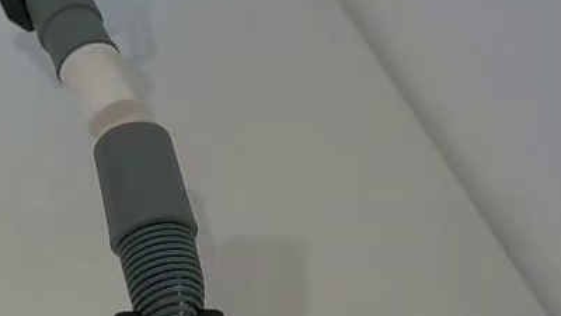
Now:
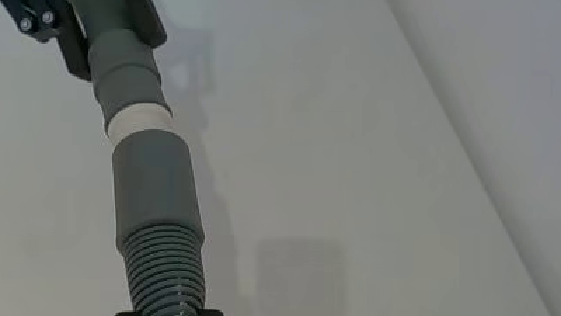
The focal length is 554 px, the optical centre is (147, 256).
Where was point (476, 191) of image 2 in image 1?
[412, 132]
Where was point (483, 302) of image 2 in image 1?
[429, 231]
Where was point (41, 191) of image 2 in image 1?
out of view
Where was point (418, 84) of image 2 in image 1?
[349, 38]
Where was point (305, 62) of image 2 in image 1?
[240, 24]
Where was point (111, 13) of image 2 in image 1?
out of view
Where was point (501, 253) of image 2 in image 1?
[441, 186]
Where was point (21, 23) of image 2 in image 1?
out of view
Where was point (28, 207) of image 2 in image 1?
out of view
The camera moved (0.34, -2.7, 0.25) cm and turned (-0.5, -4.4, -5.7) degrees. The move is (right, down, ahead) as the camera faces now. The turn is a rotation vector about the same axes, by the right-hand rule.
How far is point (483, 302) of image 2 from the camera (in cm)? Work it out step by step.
Match in image 1: (429, 231)
Lens distortion: small
With the camera's turn undone = (429, 231) rotated by (0.5, 4.4, 5.7) degrees = (486, 257)
Shift in y = 257 − 302 = -45 px
Pixels from centre = 257 − 256 = 1 px
Depth = (focal length × move down − pixels from centre × move ahead) ÷ shift = (554 × (-2.7) − 1 × 0.25) ÷ (-45) = (-1495.8 − 0.25) ÷ (-45) = -1496.05 ÷ (-45) = 33.2 cm
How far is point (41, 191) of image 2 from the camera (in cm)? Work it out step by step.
Match in image 1: out of view, so can't triangulate
Depth by eye ≈ 33.2 cm
